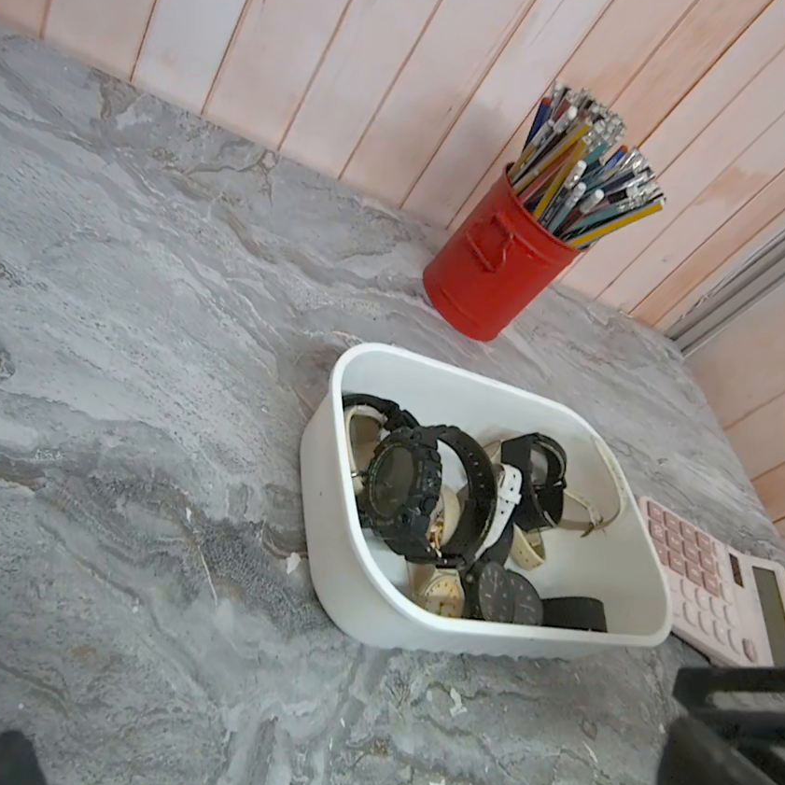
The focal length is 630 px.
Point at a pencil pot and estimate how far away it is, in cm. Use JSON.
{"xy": [498, 260], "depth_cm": 50.4}
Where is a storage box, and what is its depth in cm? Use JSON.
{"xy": [604, 564], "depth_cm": 42.9}
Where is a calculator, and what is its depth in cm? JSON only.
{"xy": [741, 619], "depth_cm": 50.1}
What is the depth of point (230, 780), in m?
0.27
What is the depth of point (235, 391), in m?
0.38
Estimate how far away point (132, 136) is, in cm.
46.5
